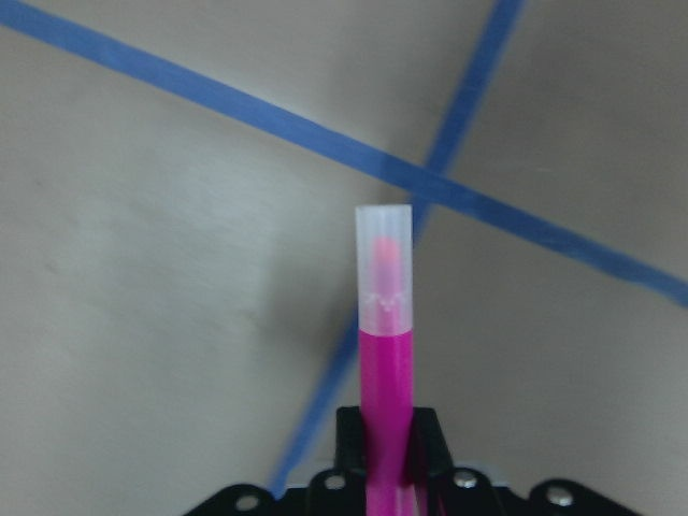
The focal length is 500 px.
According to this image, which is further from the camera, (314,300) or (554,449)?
(554,449)

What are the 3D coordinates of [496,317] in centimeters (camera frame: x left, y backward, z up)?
(-6.5, -21.8, -2.5)

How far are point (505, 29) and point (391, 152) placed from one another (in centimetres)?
6.3

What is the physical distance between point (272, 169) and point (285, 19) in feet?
0.183

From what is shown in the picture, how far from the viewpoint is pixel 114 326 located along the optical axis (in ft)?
0.685

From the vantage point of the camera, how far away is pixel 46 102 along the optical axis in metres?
0.189

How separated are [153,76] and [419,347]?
15.4 cm

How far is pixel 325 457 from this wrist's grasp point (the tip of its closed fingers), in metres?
0.076

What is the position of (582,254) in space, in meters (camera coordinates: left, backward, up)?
(-0.100, -0.213, 0.002)

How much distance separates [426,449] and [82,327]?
15.5 centimetres

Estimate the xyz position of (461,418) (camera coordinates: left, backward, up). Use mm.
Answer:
(-52, -227, -72)

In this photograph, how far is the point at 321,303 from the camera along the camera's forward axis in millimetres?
212

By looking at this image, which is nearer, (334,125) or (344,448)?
(344,448)

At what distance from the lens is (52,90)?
0.188 meters

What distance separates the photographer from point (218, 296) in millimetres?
209

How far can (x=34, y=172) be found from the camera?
19.5 centimetres

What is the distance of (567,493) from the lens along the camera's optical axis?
10.5cm

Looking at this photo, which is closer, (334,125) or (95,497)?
(334,125)

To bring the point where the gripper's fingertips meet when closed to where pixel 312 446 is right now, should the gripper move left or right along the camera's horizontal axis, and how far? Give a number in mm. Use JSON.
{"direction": "left", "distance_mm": 28}

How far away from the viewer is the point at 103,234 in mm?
201

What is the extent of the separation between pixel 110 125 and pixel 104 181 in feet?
0.071

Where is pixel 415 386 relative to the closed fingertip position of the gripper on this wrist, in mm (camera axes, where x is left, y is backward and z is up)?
(-18, -63, 1)

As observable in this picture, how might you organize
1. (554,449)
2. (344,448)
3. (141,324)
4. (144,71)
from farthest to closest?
(554,449), (141,324), (144,71), (344,448)

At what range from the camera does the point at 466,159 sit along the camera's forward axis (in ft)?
0.660

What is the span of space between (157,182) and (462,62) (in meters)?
0.128

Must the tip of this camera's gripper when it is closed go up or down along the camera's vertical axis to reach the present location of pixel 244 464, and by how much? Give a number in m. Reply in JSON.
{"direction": "down", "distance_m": 0.036}

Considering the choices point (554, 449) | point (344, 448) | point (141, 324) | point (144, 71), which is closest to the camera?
point (344, 448)
